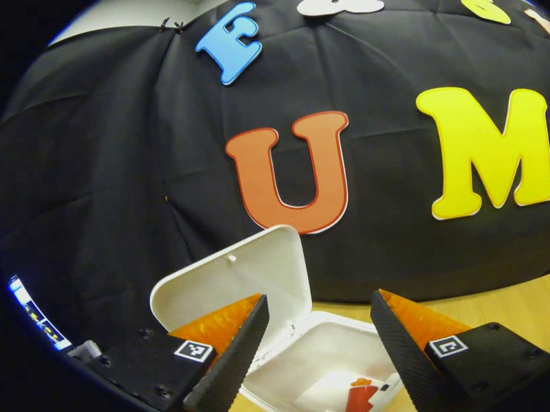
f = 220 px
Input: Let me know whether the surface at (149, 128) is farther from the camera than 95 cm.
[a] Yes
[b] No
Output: [b] No
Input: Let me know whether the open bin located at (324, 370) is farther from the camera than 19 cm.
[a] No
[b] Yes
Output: [b] Yes
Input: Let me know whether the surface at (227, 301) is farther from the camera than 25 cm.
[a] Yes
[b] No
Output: [b] No
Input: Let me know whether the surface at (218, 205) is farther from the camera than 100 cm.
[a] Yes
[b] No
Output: [b] No
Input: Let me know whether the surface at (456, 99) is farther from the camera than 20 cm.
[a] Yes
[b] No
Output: [a] Yes
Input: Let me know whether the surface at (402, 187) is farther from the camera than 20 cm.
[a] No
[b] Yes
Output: [b] Yes
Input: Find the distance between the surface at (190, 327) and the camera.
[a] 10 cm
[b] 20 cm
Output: [a] 10 cm
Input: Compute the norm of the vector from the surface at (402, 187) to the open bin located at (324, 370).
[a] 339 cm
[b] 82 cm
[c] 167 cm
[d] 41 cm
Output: [d] 41 cm
